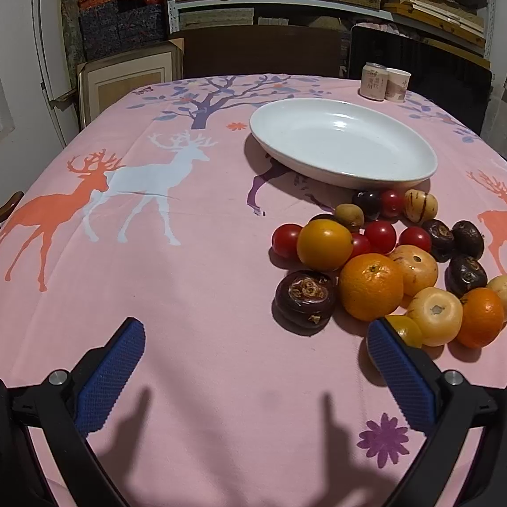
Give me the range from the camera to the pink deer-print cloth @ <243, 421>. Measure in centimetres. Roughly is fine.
Roughly 13 cm.
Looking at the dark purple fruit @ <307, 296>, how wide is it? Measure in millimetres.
Roughly 41 mm.
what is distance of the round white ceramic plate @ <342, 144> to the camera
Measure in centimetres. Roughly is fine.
Roughly 35 cm.
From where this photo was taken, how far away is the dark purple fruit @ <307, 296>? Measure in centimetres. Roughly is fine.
Roughly 17 cm.
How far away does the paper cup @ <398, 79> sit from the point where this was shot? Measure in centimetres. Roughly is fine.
Roughly 51 cm.
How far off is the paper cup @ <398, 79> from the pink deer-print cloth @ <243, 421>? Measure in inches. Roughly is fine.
Roughly 29 in.
